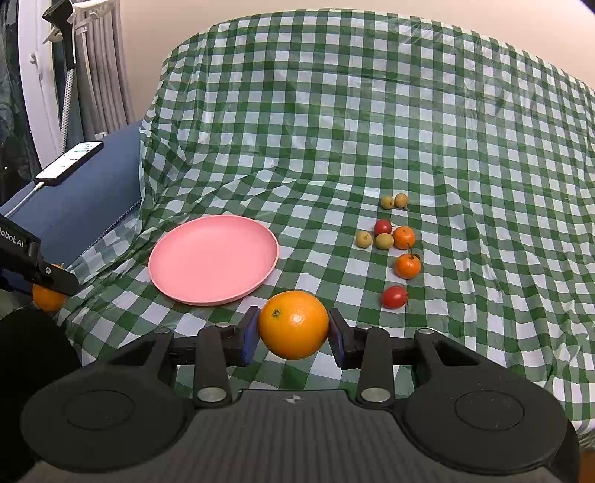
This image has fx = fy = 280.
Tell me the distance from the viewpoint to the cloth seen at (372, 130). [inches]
23.4in
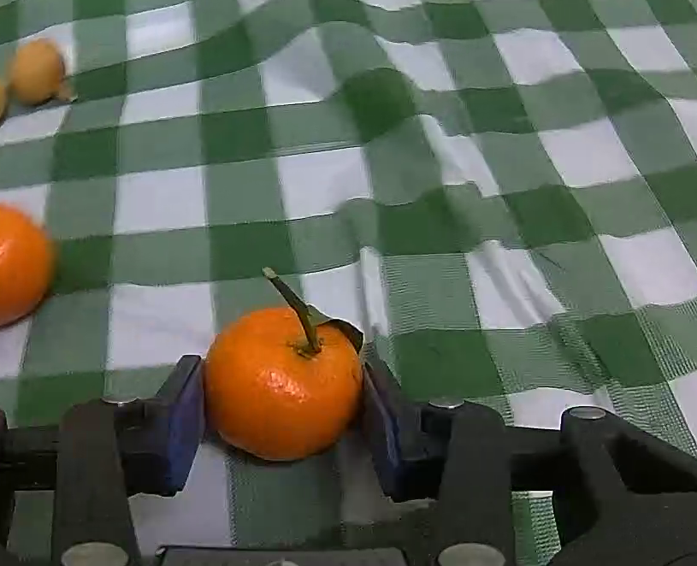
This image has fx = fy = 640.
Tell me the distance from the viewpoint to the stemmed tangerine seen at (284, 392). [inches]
5.0in
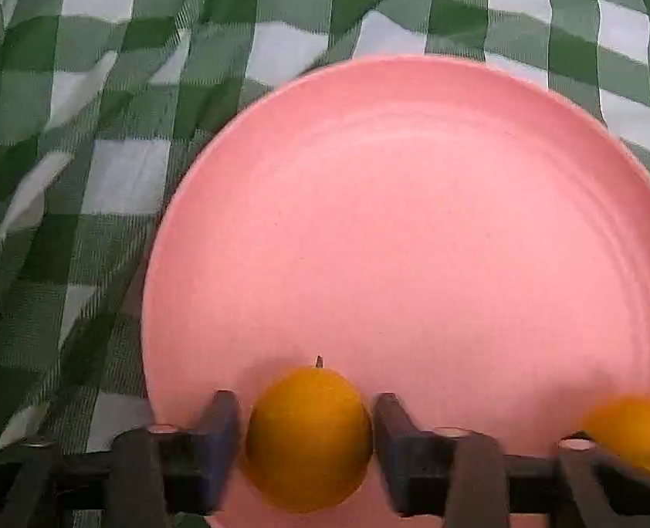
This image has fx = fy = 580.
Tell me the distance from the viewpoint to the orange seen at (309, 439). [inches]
5.2in
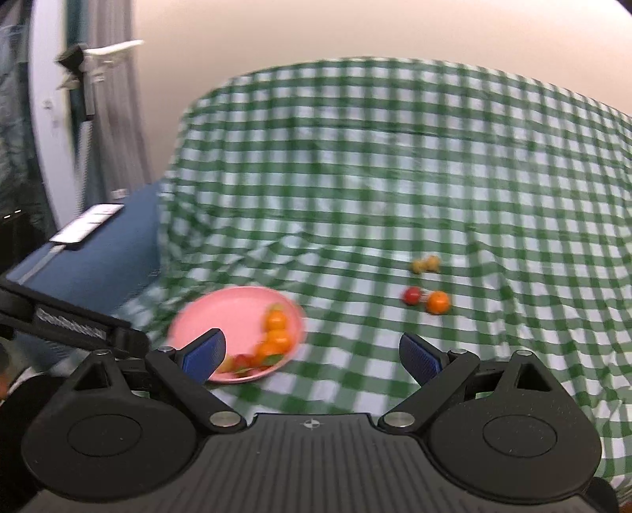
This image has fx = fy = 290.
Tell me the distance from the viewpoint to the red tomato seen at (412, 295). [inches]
18.2in
